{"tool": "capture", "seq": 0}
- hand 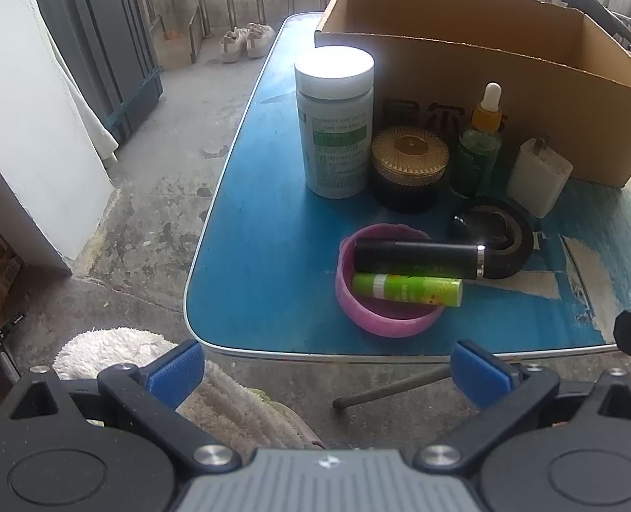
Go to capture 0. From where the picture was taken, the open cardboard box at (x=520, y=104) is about 25.2cm away.
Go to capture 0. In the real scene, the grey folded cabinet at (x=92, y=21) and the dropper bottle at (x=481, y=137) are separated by 111.9cm, point to point.
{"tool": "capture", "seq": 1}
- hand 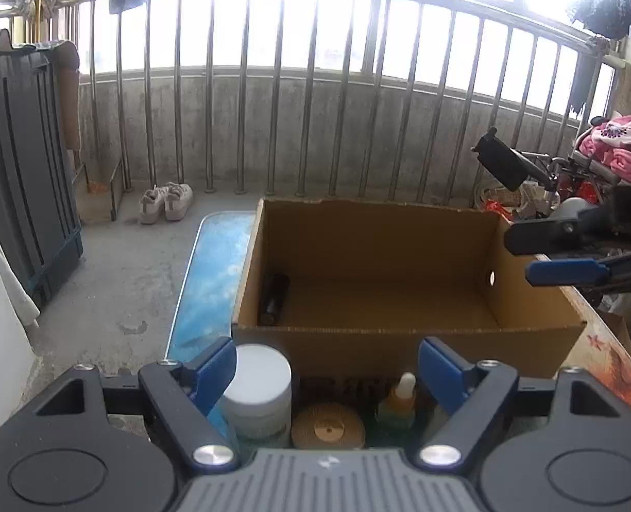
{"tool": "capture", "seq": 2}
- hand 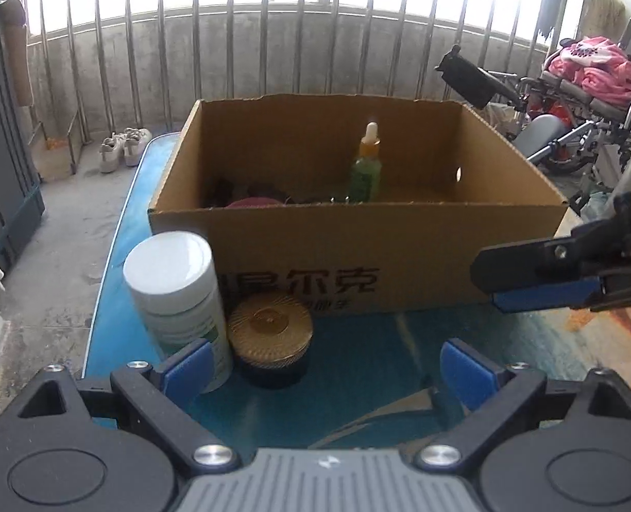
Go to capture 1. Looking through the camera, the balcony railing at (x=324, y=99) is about 161.7cm away.
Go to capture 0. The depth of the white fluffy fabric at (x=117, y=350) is 24.5cm.
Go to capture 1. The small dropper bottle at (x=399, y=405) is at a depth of 25.6cm.
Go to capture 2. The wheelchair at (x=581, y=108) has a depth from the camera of 107.0cm.
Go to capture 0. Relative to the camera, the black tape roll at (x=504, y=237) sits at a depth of 24.7cm.
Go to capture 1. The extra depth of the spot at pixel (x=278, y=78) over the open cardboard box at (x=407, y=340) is 128.8cm.
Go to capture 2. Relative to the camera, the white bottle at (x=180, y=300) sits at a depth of 18.7cm.
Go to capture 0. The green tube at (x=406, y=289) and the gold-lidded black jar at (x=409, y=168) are 9.0cm apart.
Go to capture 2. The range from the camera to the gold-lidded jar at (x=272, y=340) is 23.6cm.
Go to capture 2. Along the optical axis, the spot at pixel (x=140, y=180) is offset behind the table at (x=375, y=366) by 17.9cm.
